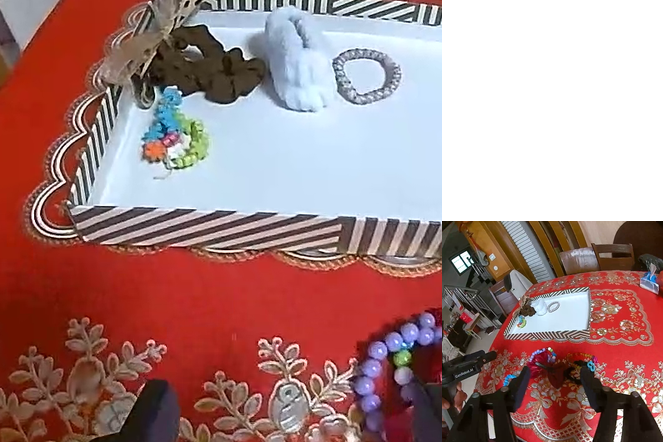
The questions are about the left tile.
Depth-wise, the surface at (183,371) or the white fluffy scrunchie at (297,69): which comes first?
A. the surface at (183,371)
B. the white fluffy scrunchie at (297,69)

A. the surface at (183,371)

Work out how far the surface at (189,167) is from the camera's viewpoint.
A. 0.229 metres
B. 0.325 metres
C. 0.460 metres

B. 0.325 metres

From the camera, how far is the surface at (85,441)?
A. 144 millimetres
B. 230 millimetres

B. 230 millimetres

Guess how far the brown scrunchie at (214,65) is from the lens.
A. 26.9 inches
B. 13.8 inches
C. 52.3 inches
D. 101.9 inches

B. 13.8 inches

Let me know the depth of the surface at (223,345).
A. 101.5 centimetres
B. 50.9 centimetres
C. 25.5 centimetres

C. 25.5 centimetres

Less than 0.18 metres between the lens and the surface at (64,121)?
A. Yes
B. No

B. No

